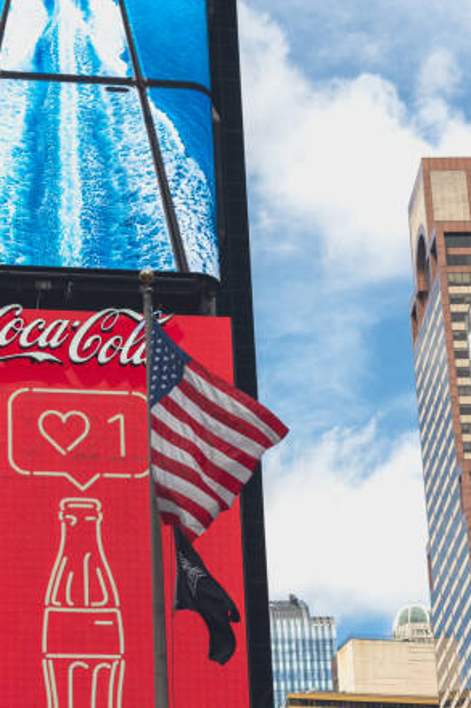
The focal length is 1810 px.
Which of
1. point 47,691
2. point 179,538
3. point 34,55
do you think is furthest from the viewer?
point 34,55

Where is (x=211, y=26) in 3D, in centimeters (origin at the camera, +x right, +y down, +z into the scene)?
(-105, -1429, 7891)

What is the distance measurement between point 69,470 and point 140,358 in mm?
5443

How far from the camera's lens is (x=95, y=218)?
70288 mm

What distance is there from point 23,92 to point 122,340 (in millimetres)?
11760

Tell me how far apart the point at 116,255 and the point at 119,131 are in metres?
5.65

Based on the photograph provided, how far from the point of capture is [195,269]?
70.3 m

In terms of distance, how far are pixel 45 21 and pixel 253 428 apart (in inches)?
1785

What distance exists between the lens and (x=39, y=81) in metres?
72.7

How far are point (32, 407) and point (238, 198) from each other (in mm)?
15182

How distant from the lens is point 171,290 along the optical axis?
70740 millimetres

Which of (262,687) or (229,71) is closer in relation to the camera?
(262,687)

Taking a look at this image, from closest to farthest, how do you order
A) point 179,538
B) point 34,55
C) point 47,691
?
point 179,538, point 47,691, point 34,55

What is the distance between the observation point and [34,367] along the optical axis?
66.8 meters

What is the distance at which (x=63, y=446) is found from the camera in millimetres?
65383

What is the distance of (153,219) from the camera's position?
70.6 meters

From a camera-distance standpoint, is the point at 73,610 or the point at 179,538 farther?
the point at 73,610

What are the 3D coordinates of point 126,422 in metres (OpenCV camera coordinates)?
(-4.02, 2.51, 66.28)

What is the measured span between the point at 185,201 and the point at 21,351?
941cm

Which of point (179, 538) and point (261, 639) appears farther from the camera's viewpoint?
point (261, 639)

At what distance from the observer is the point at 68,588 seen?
63123mm

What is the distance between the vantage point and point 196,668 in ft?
206

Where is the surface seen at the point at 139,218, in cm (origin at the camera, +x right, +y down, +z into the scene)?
(-377, -531, 7061)
